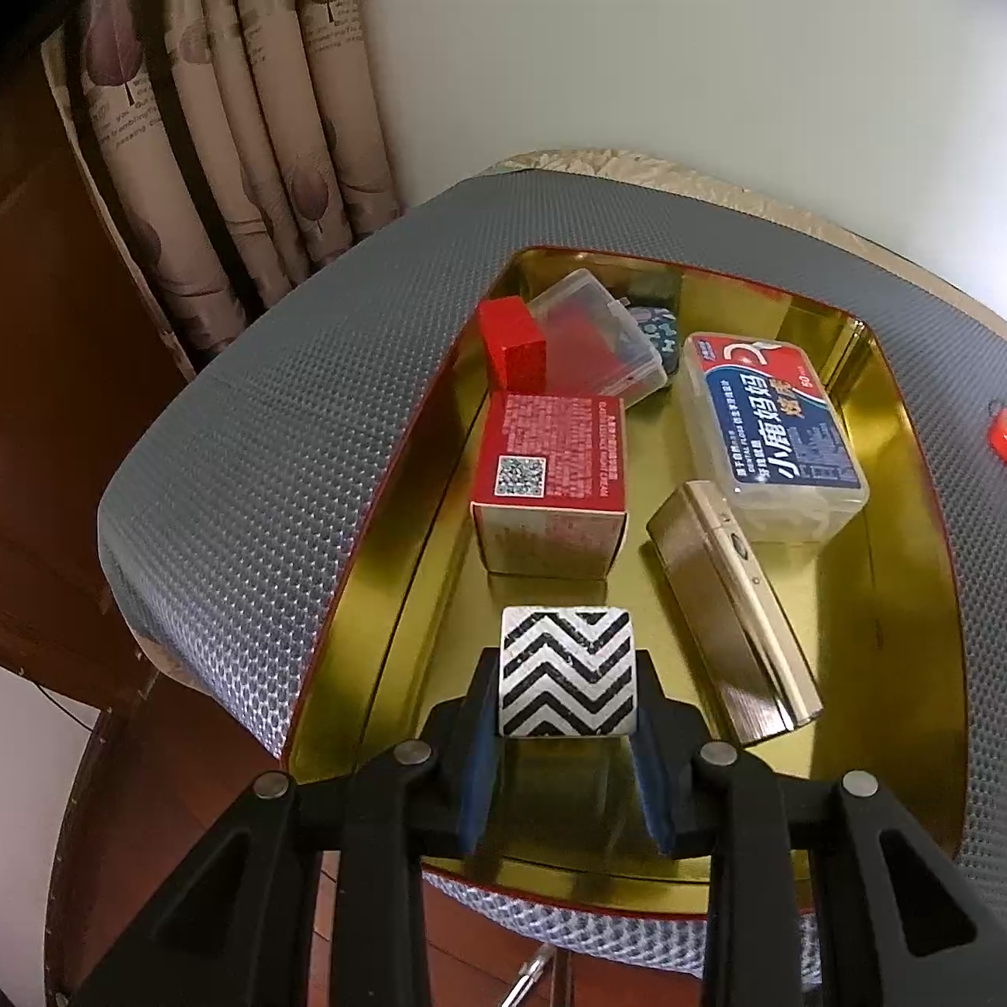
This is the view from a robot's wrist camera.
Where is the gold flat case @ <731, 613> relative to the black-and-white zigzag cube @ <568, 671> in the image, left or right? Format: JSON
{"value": "right"}
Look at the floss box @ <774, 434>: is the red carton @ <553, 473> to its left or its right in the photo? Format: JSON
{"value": "left"}
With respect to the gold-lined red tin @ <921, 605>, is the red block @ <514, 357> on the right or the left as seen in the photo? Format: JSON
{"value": "left"}
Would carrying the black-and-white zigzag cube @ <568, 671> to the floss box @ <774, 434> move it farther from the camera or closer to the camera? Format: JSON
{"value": "farther"}
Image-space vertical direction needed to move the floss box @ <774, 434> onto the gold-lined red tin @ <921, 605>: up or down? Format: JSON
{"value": "down"}
